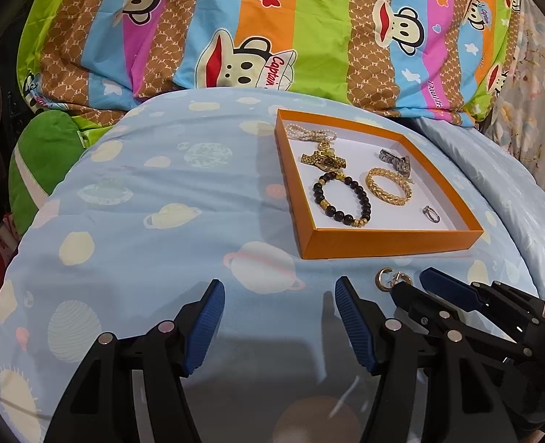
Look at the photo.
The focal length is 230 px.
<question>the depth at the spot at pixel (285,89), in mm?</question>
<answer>Its depth is about 409 mm.</answer>
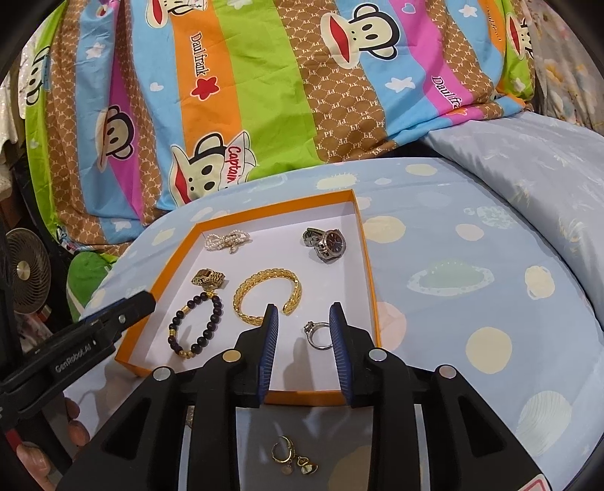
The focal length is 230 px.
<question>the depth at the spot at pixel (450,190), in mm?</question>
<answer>Its depth is about 249 mm.</answer>
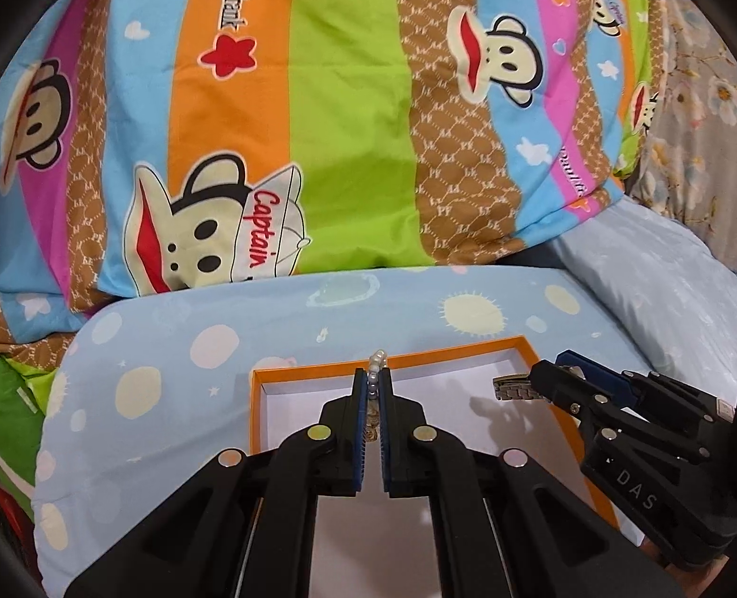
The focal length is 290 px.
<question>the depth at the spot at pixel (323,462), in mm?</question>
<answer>Its depth is about 65 mm.</answer>
